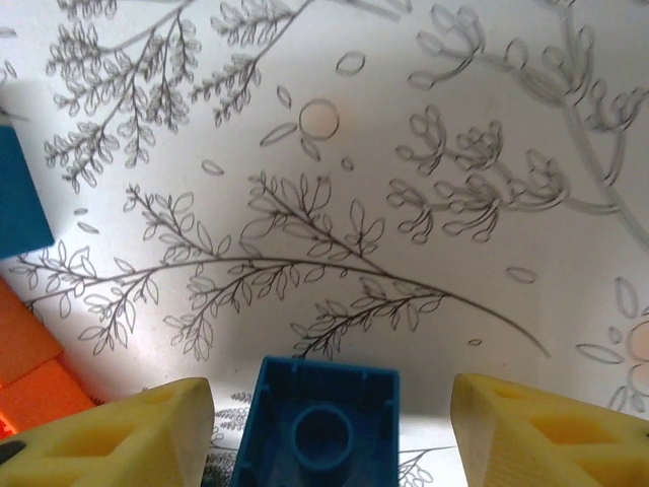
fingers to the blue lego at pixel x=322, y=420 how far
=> 0.3 in
